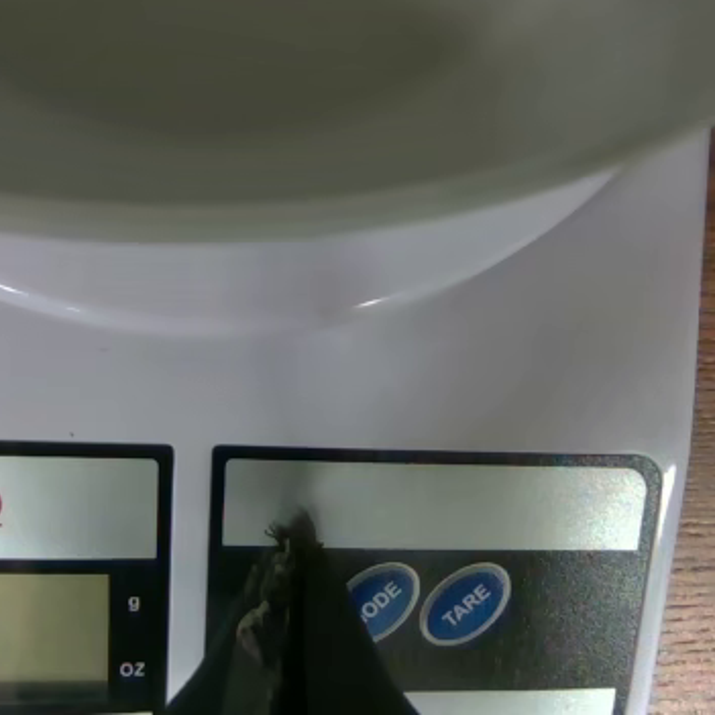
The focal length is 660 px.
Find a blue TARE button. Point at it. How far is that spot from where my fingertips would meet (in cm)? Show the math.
Where the fingertips would meet: at (302, 583), depth ≈ 9.5 cm
Blue TARE button: at (463, 606), depth ≈ 10.2 cm
Ahead = object depth - fingertip depth = 10.2 - 9.5 = 0.7 cm
Right of the fingertips ≈ 2.5 cm
Down from the fingertips ≈ 0.6 cm
Total distance = √(ahead² + right² + down²) = √(0.7² + 2.5² + 0.6²) = 2.7 cm
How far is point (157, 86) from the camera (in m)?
0.091
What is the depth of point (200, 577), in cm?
9.6
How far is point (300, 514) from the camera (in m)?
0.096
